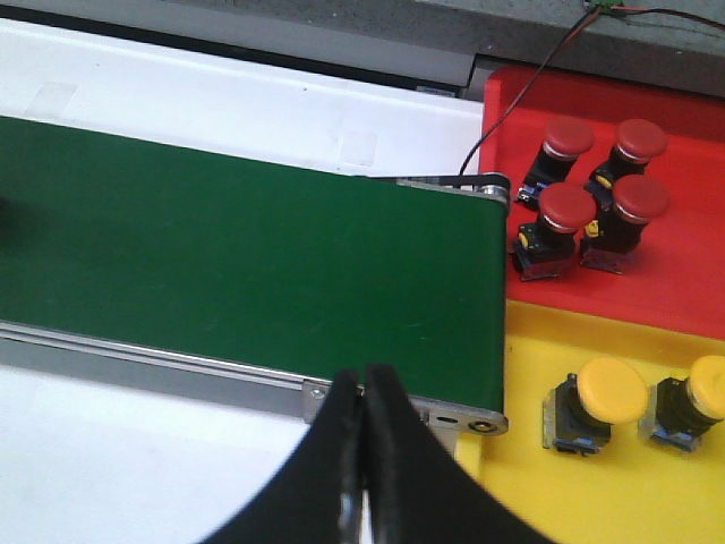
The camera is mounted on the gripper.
hand lateral shift for the red button seen at (568,204) (cm)	right 13.3
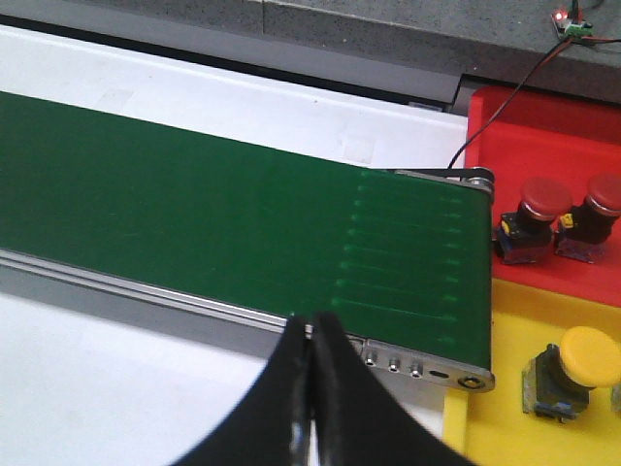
hand lateral shift for the yellow-capped button seen at (589,353) (cm)	right 16.4
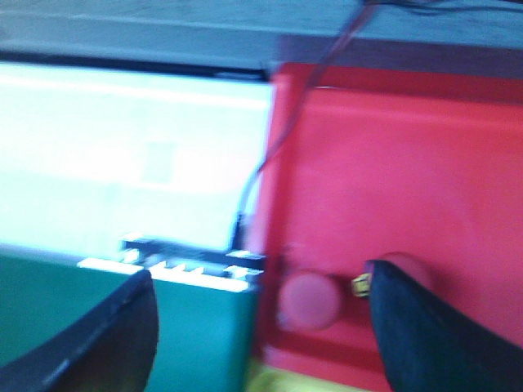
hand lateral shift for the red tray seen at (396,161) (cm)	right 11.1
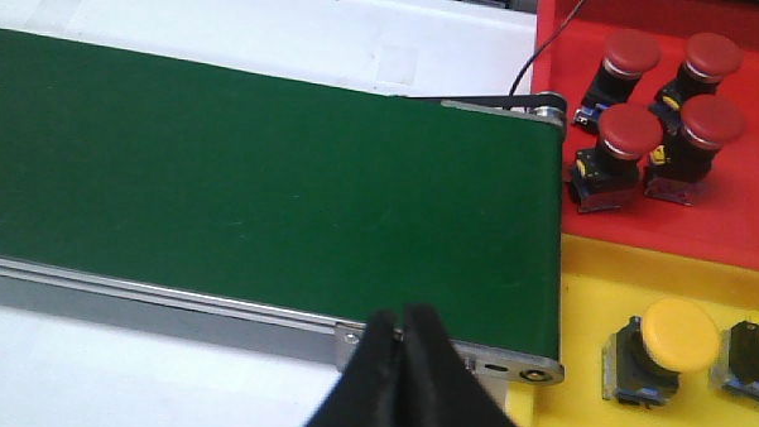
hand lateral shift for the red button seen at (712,56) (cm)	right 20.2
